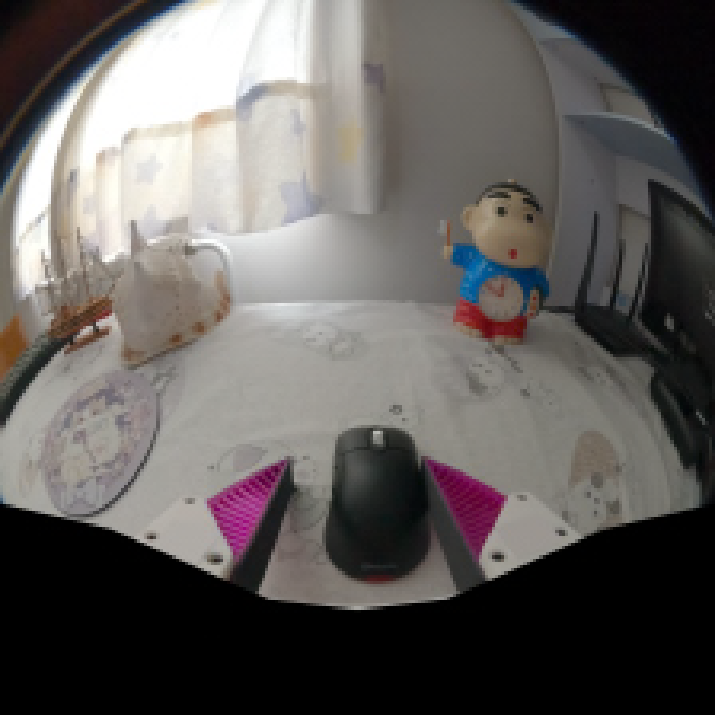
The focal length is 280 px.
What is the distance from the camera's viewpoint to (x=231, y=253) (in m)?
0.640

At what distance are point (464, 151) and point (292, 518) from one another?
2.396ft

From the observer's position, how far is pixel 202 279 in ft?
1.209

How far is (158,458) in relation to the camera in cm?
19.0

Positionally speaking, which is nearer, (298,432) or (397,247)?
(298,432)

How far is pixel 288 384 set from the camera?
0.936 feet

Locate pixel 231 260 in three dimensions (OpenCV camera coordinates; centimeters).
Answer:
(-33.2, -25.2, 64.9)

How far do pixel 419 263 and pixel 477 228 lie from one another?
0.353 metres

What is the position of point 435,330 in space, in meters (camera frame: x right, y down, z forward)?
(0.110, -0.037, 0.383)

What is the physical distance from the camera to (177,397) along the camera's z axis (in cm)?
25.6

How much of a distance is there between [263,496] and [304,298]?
64.9cm

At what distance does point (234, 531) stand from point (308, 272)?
0.664 meters

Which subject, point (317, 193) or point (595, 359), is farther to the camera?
point (317, 193)

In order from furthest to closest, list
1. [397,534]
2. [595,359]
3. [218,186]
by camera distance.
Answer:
[218,186] → [595,359] → [397,534]

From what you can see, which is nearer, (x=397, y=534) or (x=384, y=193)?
(x=397, y=534)

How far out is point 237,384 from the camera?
281 millimetres

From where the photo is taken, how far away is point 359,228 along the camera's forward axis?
2.011 feet

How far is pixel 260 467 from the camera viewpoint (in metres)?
0.201

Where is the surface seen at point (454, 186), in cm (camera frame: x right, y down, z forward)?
(22.7, -39.7, 53.7)

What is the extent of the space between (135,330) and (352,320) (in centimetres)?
31.1

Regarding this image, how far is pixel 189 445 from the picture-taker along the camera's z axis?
0.209 meters

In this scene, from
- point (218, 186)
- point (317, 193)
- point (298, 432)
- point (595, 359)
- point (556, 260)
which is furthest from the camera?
point (556, 260)

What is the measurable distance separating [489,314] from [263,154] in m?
0.469
